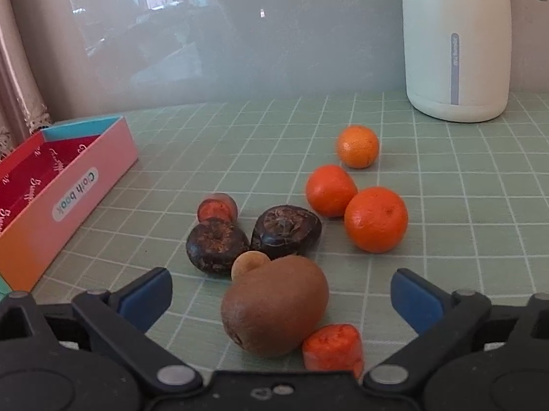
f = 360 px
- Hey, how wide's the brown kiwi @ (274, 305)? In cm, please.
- 6.0 cm
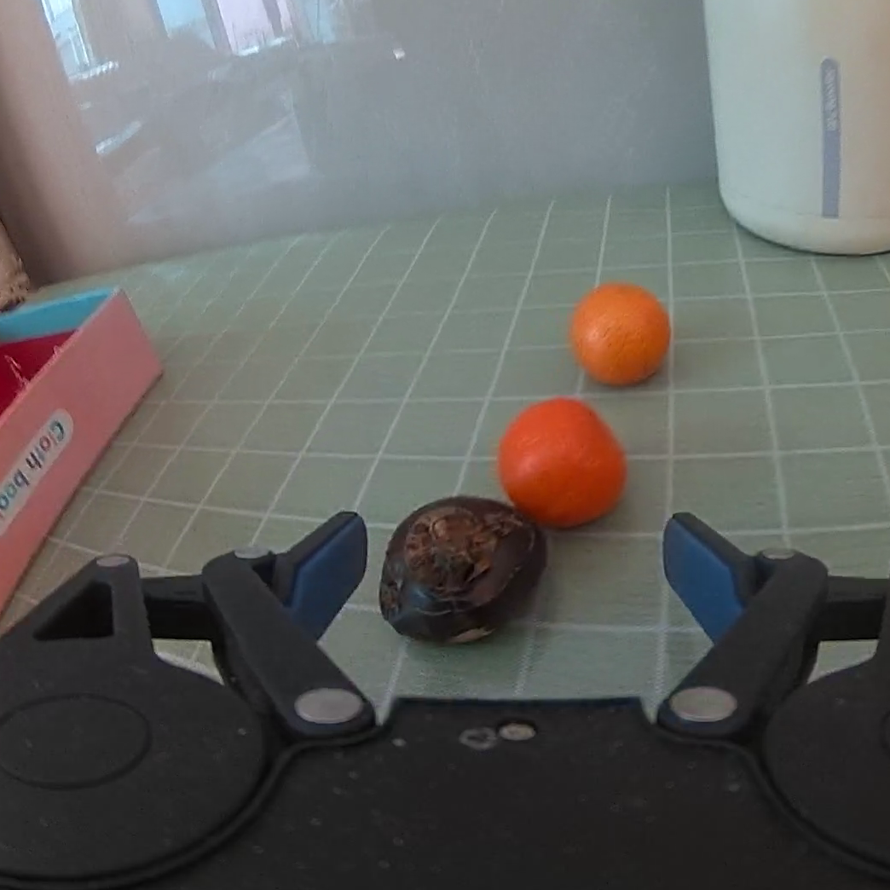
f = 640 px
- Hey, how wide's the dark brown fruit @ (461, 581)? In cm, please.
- 4.3 cm
